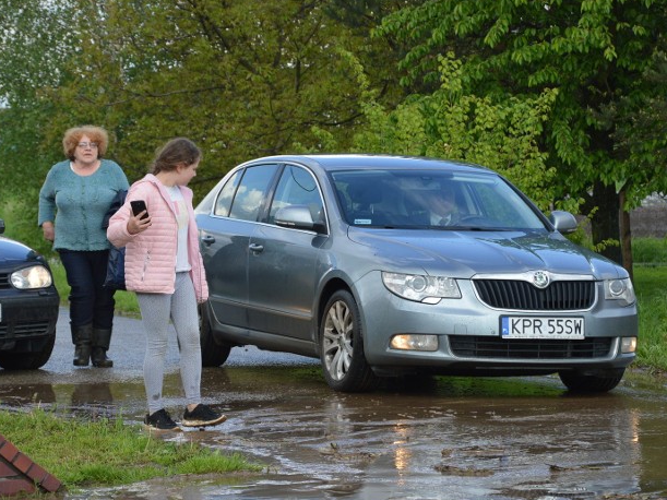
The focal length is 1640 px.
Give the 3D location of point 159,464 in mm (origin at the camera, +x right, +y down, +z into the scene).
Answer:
(-822, 1016, 7805)

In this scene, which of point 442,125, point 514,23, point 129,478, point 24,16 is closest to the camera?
point 129,478

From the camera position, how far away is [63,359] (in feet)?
47.2

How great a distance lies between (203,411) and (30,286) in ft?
13.3

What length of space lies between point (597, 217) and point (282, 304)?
55.2 ft

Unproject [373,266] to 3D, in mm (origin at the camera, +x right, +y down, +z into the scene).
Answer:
(274, 115, 11147)

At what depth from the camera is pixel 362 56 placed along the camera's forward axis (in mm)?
31759

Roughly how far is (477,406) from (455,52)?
18543mm

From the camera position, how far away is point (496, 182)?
13003 mm

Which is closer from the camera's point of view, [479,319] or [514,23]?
[479,319]

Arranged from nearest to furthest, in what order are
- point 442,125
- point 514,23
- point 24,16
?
point 442,125 → point 514,23 → point 24,16

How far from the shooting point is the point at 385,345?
10.9 meters

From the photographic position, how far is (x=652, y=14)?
2580 cm

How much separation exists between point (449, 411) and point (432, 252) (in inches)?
51.8

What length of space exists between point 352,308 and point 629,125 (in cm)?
1399

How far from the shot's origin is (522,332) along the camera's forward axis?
1083cm

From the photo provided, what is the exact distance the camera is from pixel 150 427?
937 cm

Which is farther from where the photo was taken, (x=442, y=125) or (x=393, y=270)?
(x=442, y=125)

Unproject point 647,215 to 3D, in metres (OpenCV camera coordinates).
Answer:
(8.56, -0.94, 44.71)

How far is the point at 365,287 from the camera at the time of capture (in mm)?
11133

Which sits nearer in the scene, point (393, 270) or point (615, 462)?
point (615, 462)

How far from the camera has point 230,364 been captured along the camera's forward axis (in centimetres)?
1418

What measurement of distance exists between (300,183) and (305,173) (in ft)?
0.32
